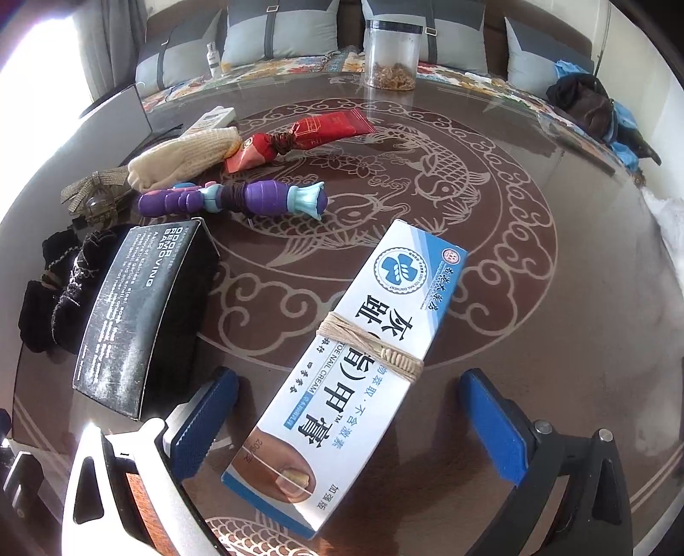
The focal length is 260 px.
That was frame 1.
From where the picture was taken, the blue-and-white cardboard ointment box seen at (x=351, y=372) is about 9 cm away.
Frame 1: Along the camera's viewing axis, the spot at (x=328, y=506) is 7 cm out.
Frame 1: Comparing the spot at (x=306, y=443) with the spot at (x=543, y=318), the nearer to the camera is the spot at (x=306, y=443).
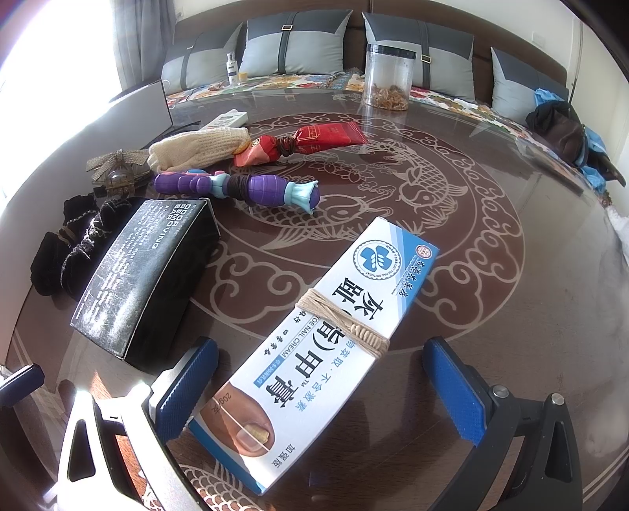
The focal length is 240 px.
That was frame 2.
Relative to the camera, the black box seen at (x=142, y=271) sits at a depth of 10 cm.
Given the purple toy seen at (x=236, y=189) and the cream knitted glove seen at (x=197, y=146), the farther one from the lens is the cream knitted glove.
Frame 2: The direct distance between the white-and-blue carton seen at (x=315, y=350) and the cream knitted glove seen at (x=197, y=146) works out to 20 cm.
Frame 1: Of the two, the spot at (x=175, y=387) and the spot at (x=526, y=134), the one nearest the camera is the spot at (x=175, y=387).
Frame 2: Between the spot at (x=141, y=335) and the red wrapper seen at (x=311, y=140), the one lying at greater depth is the red wrapper seen at (x=311, y=140).
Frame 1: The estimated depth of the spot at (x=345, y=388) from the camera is 9 cm.
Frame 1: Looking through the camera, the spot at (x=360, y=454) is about 8 cm away.
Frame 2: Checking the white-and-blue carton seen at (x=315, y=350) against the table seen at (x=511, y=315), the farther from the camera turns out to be the table.
